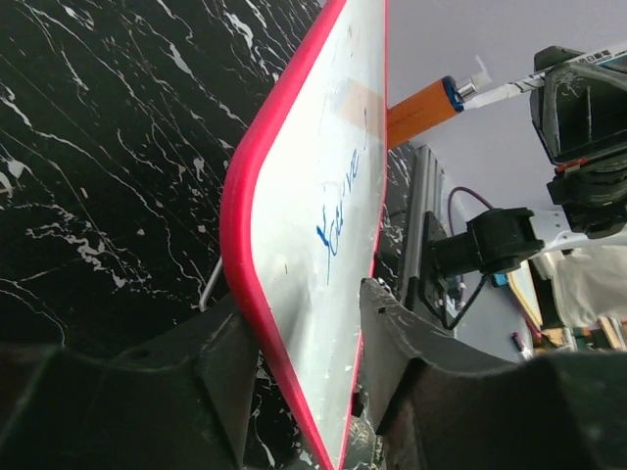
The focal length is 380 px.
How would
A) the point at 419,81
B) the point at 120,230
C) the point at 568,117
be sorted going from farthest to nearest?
the point at 419,81 > the point at 568,117 > the point at 120,230

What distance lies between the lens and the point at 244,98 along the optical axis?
0.38 metres

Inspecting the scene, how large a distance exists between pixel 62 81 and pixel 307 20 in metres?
0.42

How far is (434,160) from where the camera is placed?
835 millimetres

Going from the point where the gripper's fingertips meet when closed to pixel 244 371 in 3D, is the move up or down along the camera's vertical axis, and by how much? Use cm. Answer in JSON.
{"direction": "down", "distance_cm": 1.8}

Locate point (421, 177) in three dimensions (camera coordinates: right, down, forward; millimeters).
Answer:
(202, -115, 723)

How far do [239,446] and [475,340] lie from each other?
642 mm

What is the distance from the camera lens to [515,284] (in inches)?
36.58

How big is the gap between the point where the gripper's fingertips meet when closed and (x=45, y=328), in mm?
144

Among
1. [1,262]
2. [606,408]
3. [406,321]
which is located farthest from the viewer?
[1,262]

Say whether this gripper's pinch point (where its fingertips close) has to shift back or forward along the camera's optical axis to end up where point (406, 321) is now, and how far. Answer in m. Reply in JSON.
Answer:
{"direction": "back", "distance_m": 0.044}

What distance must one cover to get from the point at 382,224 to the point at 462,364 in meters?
0.46

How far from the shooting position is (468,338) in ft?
2.10

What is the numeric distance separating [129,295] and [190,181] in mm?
103

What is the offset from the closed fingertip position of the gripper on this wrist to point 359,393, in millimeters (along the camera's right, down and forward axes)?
(45, 131, 220)

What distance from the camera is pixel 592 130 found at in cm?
27.8

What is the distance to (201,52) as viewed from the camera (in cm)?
35.5

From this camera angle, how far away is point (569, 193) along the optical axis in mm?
384

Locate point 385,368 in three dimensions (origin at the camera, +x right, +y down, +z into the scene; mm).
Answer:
(16, 30, 89)

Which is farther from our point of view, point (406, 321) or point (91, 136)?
point (91, 136)

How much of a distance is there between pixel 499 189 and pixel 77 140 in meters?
0.88

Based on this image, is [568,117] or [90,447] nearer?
[90,447]

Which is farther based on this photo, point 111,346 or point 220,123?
point 220,123

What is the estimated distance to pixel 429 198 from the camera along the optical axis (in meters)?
0.71

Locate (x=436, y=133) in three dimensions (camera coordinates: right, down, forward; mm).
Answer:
(257, -222, 804)

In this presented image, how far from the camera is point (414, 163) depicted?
2.498ft

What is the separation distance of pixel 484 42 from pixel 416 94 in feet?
0.72
